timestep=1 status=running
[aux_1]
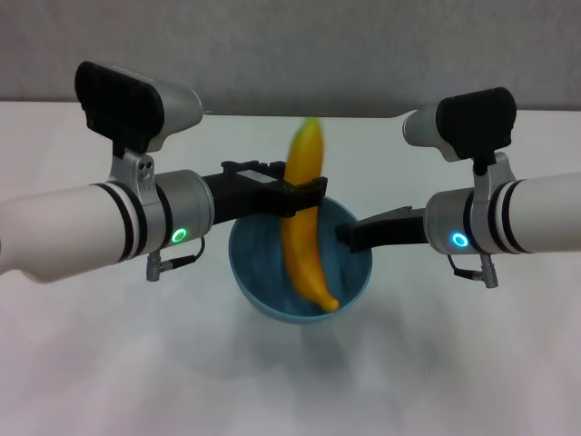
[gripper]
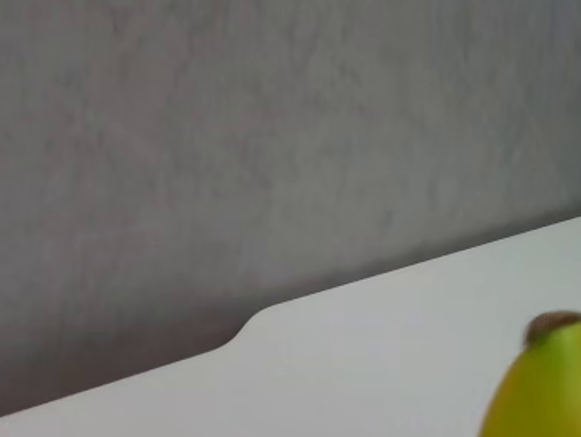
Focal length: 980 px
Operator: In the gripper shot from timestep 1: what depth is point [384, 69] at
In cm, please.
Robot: Along the camera's viewing axis, point [384, 69] is 56.1 cm out.
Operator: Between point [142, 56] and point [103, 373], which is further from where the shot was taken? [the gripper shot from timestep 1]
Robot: Between point [103, 373] and point [142, 56], the greater distance from the camera belongs to point [103, 373].
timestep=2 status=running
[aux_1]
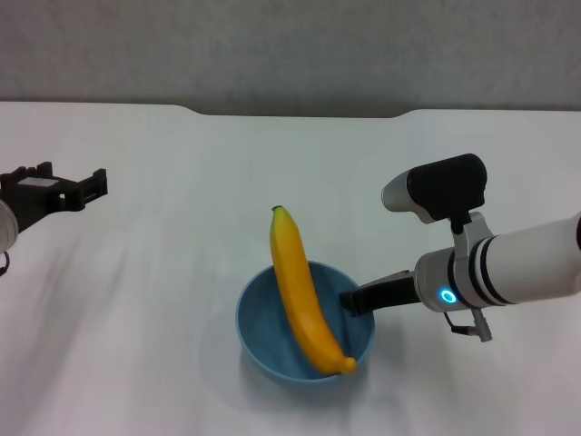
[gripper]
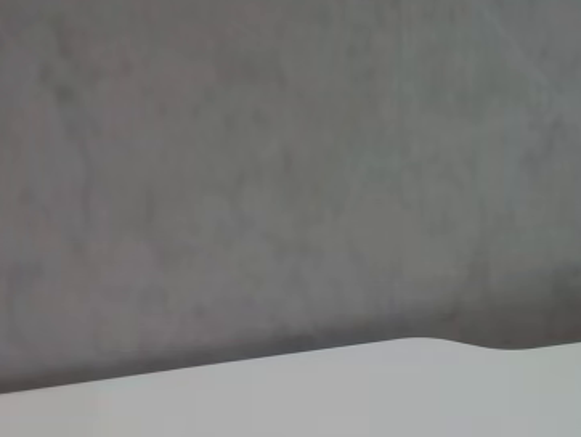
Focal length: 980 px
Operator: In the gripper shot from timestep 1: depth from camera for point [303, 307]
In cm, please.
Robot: The camera is separated from point [303, 307] by 58.6 cm.
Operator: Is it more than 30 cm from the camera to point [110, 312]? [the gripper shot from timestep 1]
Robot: yes
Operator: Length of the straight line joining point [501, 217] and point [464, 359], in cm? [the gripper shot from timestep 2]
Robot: In the real scene, point [501, 217] and point [464, 359] are separated by 7.4 cm, point to point.
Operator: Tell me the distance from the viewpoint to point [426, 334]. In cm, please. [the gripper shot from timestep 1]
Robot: Point [426, 334] is at a depth of 57.9 cm.
